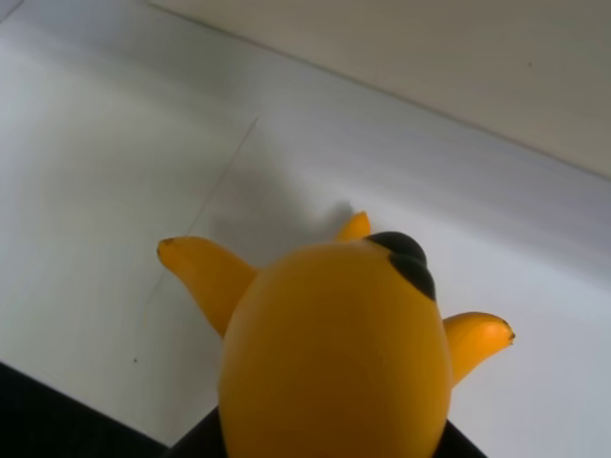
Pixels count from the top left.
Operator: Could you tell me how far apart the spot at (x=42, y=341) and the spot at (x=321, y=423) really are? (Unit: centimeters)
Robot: 14.9 centimetres
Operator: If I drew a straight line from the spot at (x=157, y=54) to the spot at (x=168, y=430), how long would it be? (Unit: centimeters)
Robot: 18.7 centimetres
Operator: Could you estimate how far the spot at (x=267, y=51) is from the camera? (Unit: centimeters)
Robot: 22.6 centimetres
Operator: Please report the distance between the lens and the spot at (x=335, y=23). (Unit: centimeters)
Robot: 19.5 centimetres
